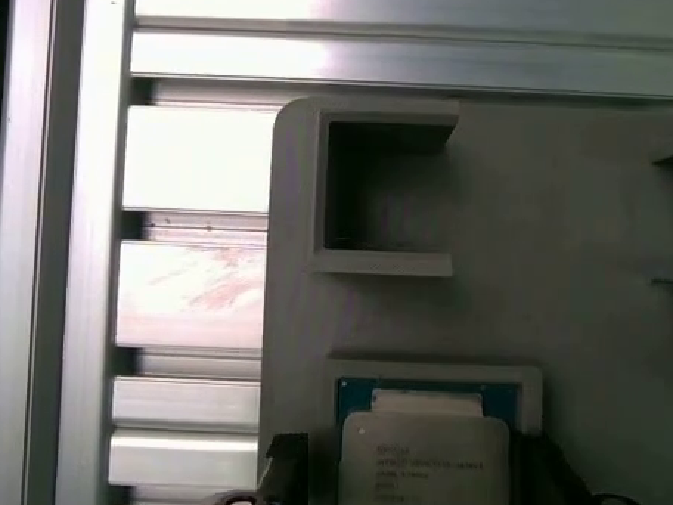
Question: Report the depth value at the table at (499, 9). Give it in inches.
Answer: About 6.6 inches.

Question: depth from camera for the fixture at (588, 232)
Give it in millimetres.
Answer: About 160 millimetres.

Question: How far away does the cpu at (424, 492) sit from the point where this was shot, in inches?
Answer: About 5.9 inches.

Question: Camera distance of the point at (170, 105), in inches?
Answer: About 7.0 inches.

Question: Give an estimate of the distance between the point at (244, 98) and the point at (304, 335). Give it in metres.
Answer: About 0.072 metres.

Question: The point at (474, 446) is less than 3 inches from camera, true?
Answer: No.

